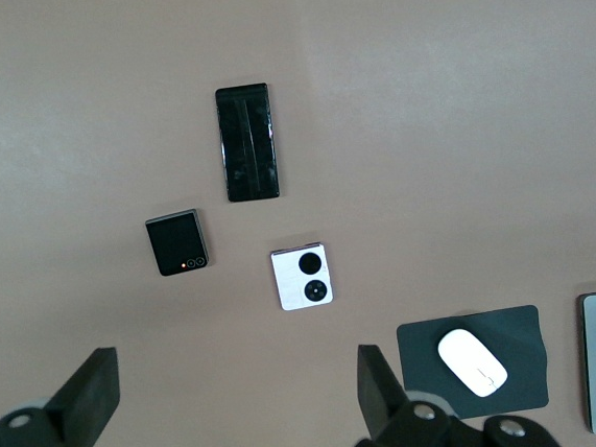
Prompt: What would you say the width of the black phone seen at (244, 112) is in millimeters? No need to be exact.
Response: Edge to edge, the black phone seen at (244, 112) spans 72 mm.

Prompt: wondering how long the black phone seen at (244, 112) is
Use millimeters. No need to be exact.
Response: The true length of the black phone seen at (244, 112), not its pixel size, is 156 mm.

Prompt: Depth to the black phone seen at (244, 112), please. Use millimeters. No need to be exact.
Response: The black phone seen at (244, 112) sits 552 mm from the camera.

